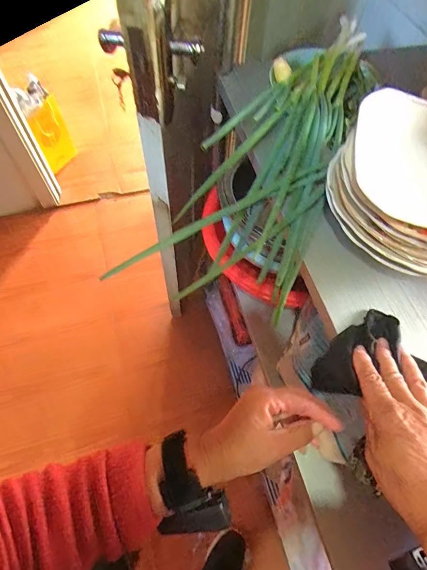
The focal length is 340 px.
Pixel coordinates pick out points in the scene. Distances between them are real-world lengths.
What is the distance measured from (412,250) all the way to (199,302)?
949 millimetres

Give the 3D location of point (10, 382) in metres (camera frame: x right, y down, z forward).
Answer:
(-0.713, 0.342, 1.190)

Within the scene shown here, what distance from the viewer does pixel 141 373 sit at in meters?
1.209

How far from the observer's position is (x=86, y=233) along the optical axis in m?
1.443

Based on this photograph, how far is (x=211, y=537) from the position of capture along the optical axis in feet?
3.155

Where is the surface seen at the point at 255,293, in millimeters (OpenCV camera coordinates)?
(80, 17, 646)

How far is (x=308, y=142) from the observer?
0.462m

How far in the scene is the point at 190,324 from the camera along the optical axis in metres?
1.257

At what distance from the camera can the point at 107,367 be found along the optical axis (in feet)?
4.014

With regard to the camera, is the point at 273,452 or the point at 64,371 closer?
the point at 273,452

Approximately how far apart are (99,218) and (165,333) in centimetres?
59.6

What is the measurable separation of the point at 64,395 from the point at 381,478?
3.757 feet

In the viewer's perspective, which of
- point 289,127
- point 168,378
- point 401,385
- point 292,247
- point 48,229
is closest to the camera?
point 401,385

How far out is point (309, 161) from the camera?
451 mm

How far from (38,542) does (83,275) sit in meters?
1.171

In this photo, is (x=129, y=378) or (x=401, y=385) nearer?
(x=401, y=385)

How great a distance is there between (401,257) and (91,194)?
146.4 cm

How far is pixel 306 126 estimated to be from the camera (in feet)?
1.547

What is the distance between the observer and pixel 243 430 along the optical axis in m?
0.309

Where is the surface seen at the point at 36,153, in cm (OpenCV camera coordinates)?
(-81.7, -60.3, 156.1)

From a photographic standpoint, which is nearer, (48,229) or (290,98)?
(290,98)

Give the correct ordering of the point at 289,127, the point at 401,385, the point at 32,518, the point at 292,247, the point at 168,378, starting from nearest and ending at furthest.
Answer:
the point at 32,518
the point at 401,385
the point at 292,247
the point at 289,127
the point at 168,378

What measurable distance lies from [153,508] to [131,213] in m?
1.364
